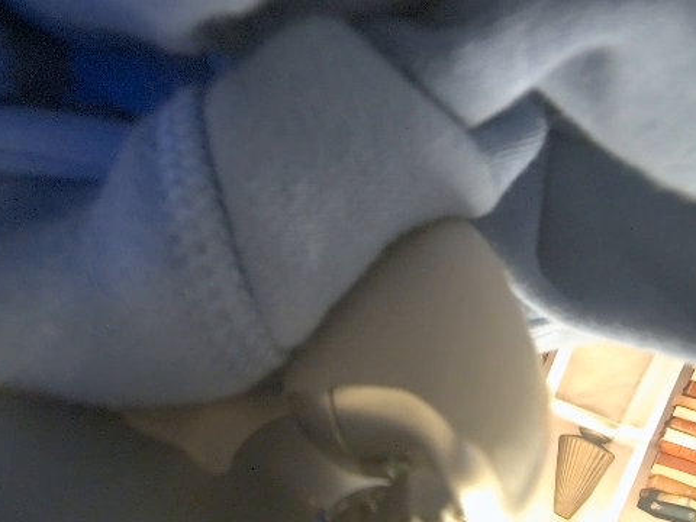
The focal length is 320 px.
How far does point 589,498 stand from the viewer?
48.2 cm

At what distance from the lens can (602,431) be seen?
482 millimetres

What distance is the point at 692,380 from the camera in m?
0.486

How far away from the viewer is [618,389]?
0.480m

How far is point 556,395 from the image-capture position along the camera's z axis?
0.489 metres
